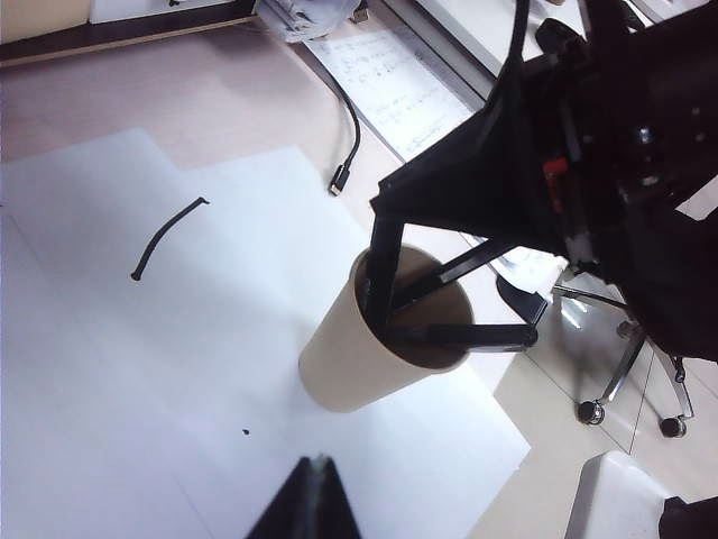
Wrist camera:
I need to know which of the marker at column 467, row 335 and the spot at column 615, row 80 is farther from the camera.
The marker at column 467, row 335
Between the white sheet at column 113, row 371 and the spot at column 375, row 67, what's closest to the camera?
The white sheet at column 113, row 371
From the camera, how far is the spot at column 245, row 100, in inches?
~17 inches
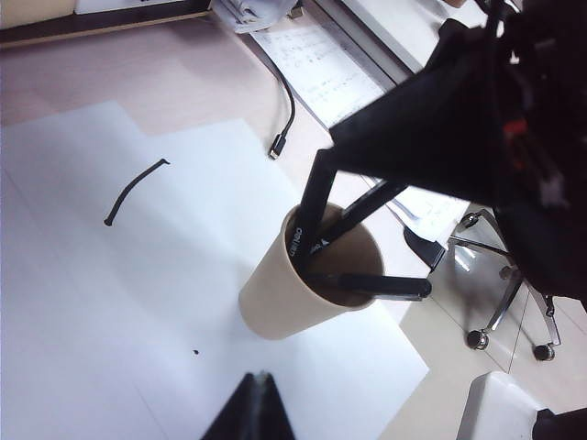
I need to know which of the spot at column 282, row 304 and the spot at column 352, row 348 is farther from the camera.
The spot at column 352, row 348
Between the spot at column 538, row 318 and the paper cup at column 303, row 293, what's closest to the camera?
The paper cup at column 303, row 293
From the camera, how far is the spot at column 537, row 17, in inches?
~6 inches
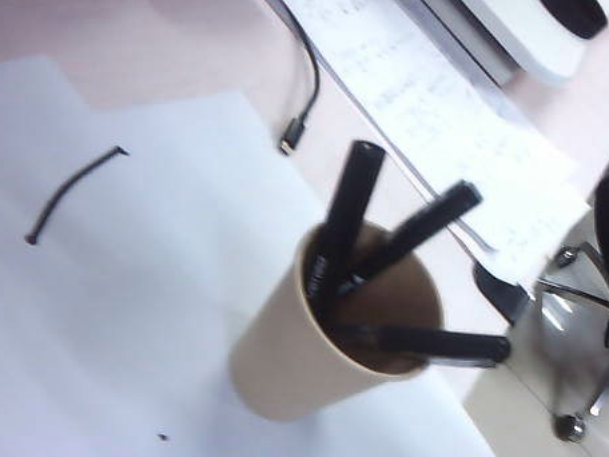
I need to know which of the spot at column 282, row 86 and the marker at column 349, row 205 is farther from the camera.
The spot at column 282, row 86
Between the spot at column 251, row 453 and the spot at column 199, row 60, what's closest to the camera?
The spot at column 251, row 453
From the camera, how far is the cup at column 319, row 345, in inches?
~9 inches
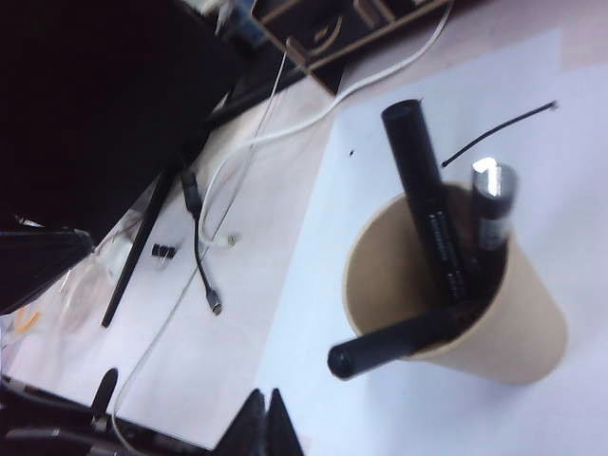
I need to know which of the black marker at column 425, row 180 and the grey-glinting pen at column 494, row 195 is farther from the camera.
The black marker
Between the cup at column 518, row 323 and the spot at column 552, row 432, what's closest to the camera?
The cup at column 518, row 323
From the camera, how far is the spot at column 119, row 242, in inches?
~28 inches
